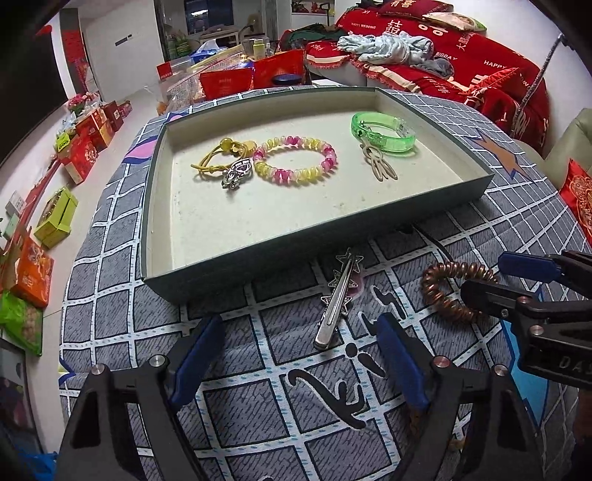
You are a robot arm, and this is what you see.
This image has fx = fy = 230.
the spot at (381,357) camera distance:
0.108 m
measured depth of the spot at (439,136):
0.199 m
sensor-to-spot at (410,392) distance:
0.065 m
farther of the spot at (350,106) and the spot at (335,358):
The spot at (350,106)
